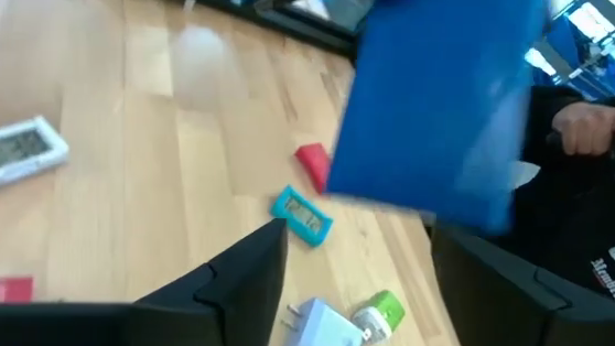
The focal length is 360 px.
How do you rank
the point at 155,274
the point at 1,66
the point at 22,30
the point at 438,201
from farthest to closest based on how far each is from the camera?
the point at 22,30
the point at 1,66
the point at 155,274
the point at 438,201

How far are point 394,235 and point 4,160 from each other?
384 millimetres

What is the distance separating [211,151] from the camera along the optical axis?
368 millimetres

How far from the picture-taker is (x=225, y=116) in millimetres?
407

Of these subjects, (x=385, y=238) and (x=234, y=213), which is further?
(x=385, y=238)

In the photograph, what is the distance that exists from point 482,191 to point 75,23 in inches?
16.91

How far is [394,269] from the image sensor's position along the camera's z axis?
41.4cm

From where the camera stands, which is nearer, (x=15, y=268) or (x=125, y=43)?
(x=15, y=268)

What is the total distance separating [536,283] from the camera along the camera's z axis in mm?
65

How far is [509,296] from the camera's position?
6.6cm

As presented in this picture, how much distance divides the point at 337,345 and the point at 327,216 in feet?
0.485

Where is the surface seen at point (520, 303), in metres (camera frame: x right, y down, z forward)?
(0.039, 0.024, 0.062)

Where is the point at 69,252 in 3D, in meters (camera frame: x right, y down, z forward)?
(-0.163, 0.055, 0.252)

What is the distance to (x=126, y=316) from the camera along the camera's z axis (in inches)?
1.43

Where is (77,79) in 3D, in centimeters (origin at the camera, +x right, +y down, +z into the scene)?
(-20.8, -8.4, 33.1)

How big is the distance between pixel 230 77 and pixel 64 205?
9.69 inches

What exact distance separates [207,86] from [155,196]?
0.165 meters

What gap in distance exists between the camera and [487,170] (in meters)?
0.064

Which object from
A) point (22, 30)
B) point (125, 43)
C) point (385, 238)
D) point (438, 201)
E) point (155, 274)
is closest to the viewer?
point (438, 201)

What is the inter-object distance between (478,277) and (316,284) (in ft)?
0.927

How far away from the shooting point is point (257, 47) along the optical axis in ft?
1.705

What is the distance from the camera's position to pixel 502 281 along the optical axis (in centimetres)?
6.8

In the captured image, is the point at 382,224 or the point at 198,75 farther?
the point at 382,224
